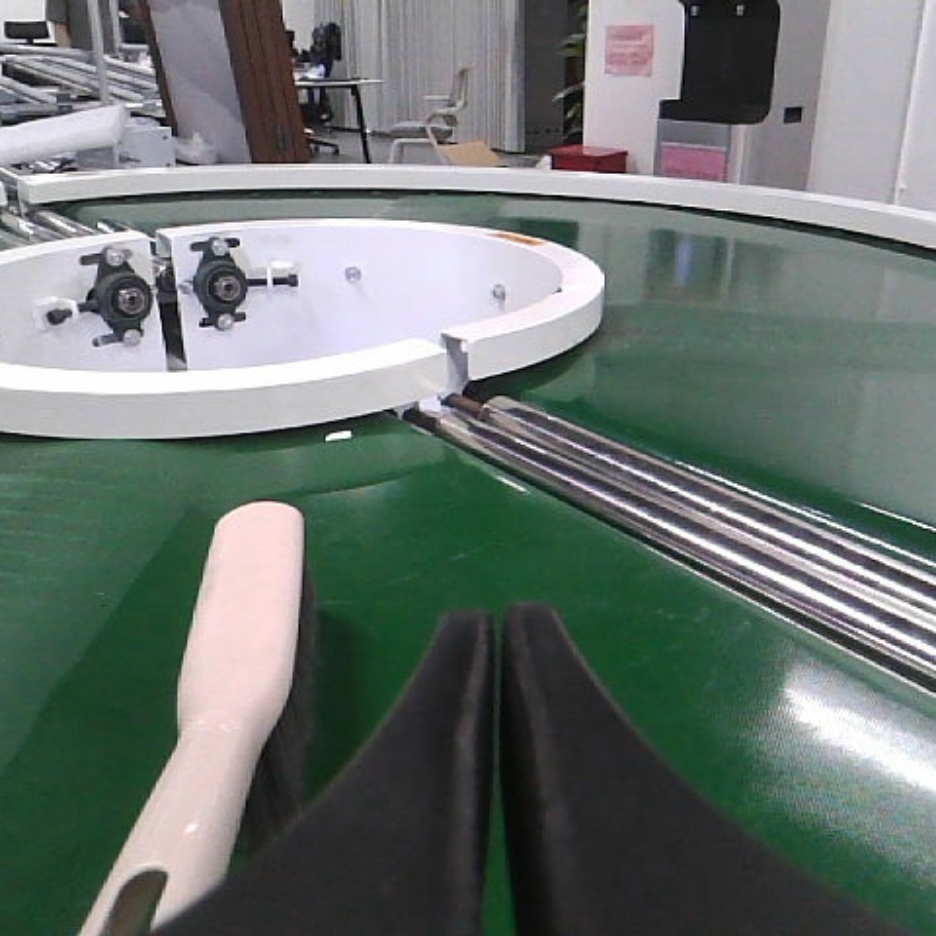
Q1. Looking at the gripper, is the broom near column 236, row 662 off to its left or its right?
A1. left

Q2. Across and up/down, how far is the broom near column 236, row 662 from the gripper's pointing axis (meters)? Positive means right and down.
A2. [-0.082, 0.112]

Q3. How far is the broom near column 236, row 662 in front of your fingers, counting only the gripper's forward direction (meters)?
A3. 0.168

